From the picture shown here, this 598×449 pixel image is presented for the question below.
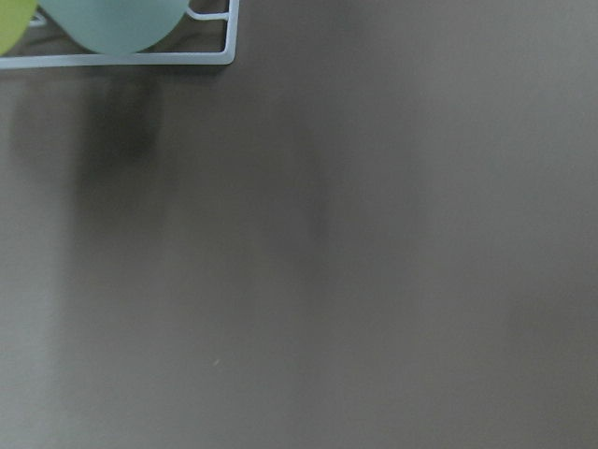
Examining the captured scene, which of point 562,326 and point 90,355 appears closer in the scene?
point 562,326

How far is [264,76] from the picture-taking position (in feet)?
0.955

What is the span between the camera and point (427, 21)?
276 mm

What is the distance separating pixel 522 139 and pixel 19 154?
34.7 centimetres

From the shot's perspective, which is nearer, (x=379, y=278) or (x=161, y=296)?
(x=379, y=278)

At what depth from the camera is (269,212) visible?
28.6cm

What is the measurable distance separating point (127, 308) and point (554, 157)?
292 millimetres

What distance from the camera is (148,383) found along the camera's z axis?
295mm

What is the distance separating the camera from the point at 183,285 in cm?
29.4

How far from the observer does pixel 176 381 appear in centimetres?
29.2

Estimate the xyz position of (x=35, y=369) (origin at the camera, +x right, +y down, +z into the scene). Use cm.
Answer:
(-18.9, 10.2, 31.0)

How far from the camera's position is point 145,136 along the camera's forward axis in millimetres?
303

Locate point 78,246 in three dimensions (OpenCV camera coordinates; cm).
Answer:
(-15.6, 1.4, 30.8)

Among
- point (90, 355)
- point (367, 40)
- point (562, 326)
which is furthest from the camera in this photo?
point (90, 355)

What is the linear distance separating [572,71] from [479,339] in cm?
17.1

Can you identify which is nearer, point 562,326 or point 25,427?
point 562,326

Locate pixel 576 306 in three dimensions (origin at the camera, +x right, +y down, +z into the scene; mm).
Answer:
(163, 47, 255)

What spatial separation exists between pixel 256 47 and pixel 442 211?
0.538ft

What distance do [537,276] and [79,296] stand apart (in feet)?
0.989

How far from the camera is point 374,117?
27.9cm

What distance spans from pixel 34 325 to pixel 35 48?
0.203 metres

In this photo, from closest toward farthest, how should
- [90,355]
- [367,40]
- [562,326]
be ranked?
[562,326]
[367,40]
[90,355]

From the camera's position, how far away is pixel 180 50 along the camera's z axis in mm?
301
